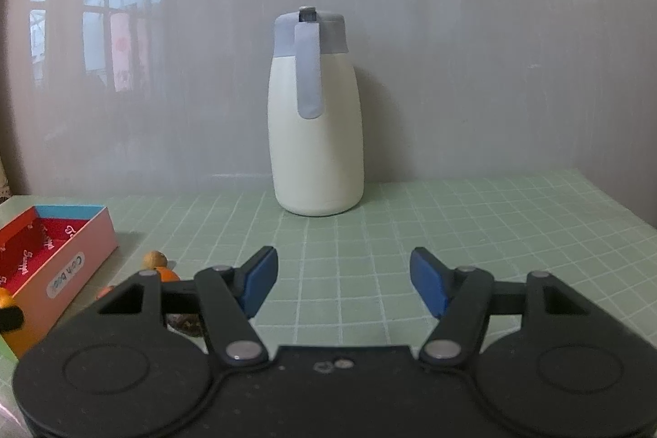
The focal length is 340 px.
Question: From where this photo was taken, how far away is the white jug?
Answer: 36.1 cm

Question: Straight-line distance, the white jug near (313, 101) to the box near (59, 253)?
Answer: 33.0 cm

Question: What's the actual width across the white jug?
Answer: 12.3 cm

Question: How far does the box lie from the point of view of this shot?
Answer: 25.5 cm

